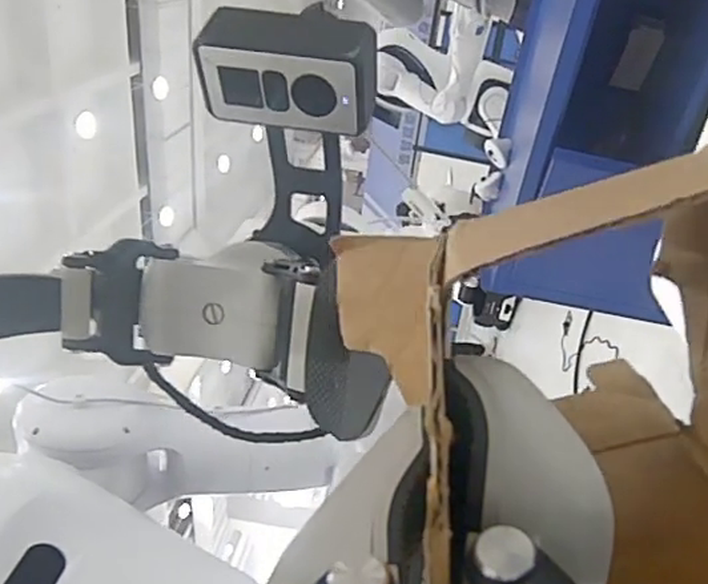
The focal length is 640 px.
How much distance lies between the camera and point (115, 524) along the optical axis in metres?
0.42

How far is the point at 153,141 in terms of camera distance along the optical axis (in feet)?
21.12

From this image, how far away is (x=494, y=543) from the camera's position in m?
0.08

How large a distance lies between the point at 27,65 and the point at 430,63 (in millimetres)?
3836

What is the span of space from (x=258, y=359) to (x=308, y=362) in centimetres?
2.2

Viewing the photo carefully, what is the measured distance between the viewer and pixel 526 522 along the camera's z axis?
0.09 meters

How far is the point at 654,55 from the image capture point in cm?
121.3

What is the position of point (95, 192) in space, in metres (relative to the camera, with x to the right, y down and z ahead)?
(-2.106, -0.833, 5.654)

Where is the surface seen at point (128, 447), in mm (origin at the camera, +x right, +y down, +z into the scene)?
(-199, 139, 577)

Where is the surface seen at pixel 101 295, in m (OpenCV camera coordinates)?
(-0.092, 0.001, 0.249)

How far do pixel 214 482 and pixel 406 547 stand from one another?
57.0 centimetres

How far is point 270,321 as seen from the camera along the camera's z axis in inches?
10.08

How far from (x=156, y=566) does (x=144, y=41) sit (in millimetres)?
6490

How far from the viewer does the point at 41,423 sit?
541mm

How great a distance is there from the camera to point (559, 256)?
1144 mm

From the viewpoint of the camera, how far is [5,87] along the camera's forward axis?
4.76 meters

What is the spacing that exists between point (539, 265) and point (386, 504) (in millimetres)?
1135
